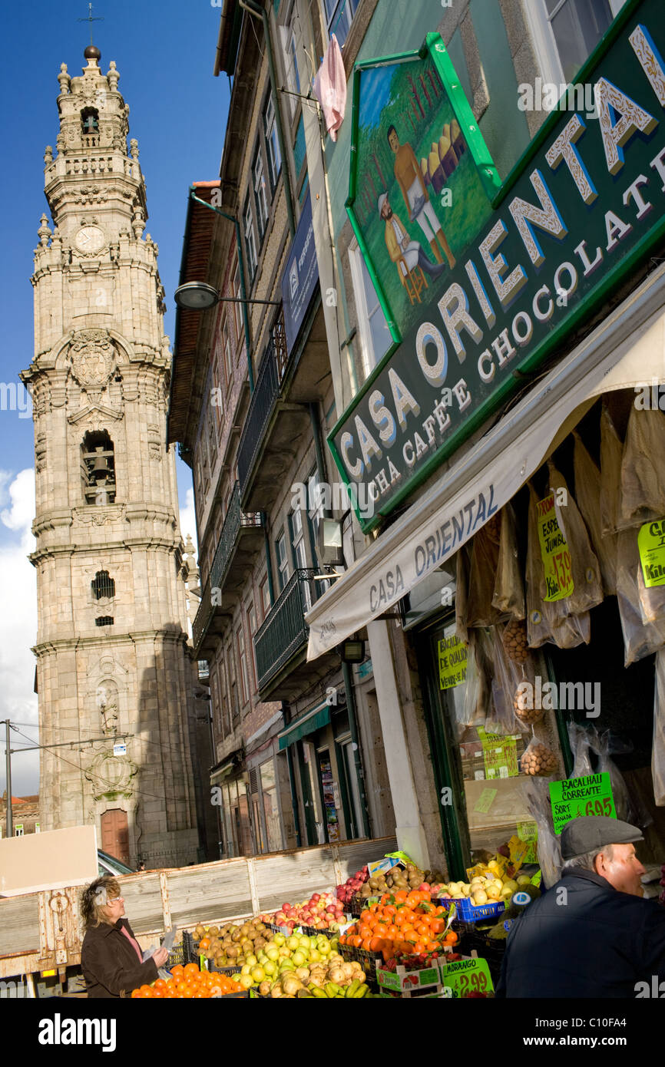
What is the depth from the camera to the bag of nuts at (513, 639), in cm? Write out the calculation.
Edges: (512, 619), (517, 663)
Actual size parallel to the image plane ≈ 30.2 cm
Size in pixels = √((517 − 512)² + (663 − 619)²) = 44 px
Focal length ≈ 830 px
Depth = focal length × actual size / size in pixels = 830 × 30.2 / 44 = 569.7 cm
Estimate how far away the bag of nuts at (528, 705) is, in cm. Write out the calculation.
Edges: (518, 684), (534, 724)
Actual size parallel to the image plane ≈ 28.9 cm
Size in pixels = √((534 − 518)² + (724 − 684)²) = 43 px
Depth = focal length × actual size / size in pixels = 830 × 28.9 / 43 = 557.8 cm
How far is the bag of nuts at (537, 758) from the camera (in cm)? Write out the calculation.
Edges: (533, 735), (533, 777)
Actual size parallel to the image plane ≈ 27.4 cm
Size in pixels = 777 − 735 = 42 px
Depth = focal length × actual size / size in pixels = 830 × 27.4 / 42 = 541.5 cm
